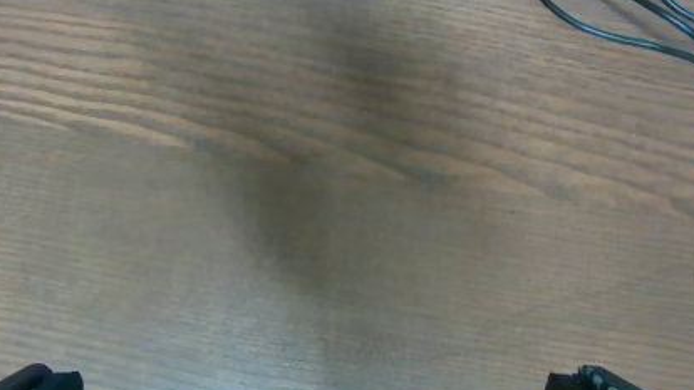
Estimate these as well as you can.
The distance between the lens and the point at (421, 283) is 32.6 centimeters.
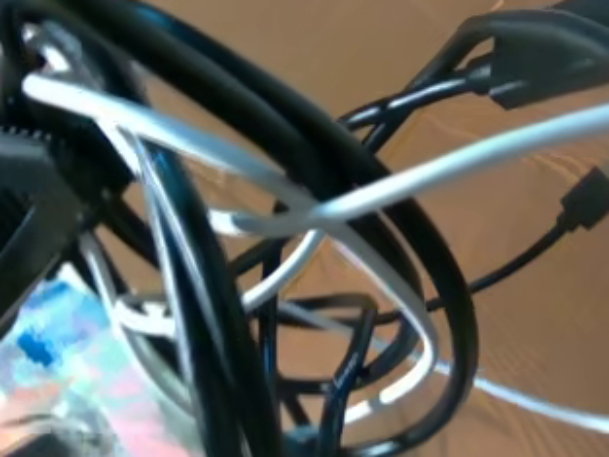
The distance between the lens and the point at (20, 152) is 13.2 centimeters.
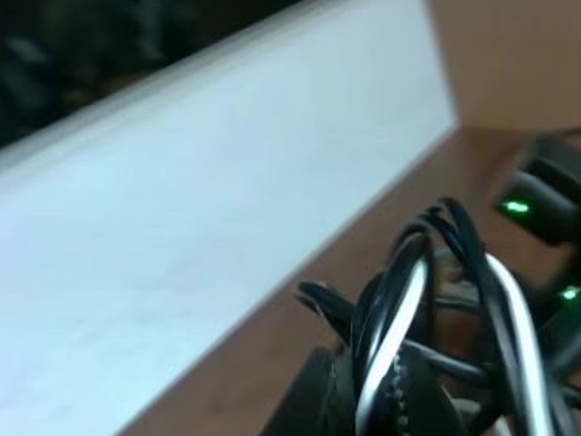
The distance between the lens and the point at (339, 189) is 91.3 centimeters.
